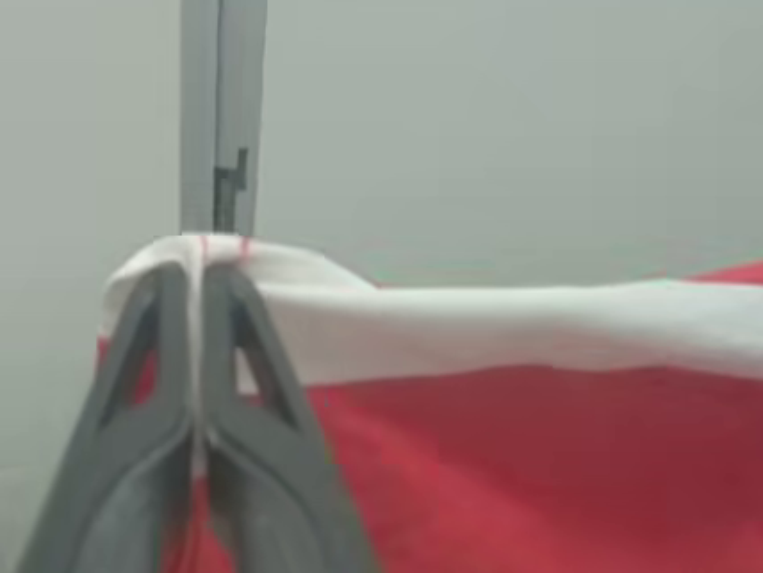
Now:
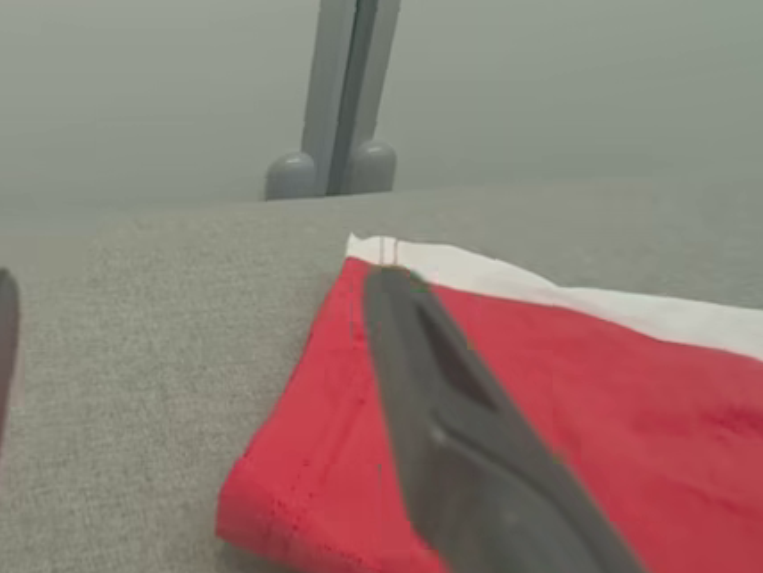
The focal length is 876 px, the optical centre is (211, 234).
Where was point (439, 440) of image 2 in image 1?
on the gripper
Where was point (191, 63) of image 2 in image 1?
[53, 399]
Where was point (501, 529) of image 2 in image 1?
on the gripper
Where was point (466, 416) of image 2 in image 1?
on the gripper
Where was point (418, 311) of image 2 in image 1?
on the gripper
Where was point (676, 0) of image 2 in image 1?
[471, 282]
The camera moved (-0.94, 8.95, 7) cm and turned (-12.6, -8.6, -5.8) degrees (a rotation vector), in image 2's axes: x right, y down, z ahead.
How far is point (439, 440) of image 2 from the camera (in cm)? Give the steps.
In image 1: it moves with the camera, so can't triangulate
Depth ≈ 8.1 cm
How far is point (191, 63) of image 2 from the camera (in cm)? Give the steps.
In image 1: (53, 399)
Lens distortion: small
With the camera's turn undone = (53, 399) rotated by (12.6, 8.6, 5.8) degrees = (182, 194)
Parallax in y = 194 - 63 = 131 px
Pixels from centre = 194 - 234 = -40 px
Depth = (focal length · move down - pixels from centre · move ahead) / parallax = (876 · 8.95 - (-40) · 7) / 131 = (7840.2 - (-280)) / 131 = 8120.2 / 131 = 62.0 cm
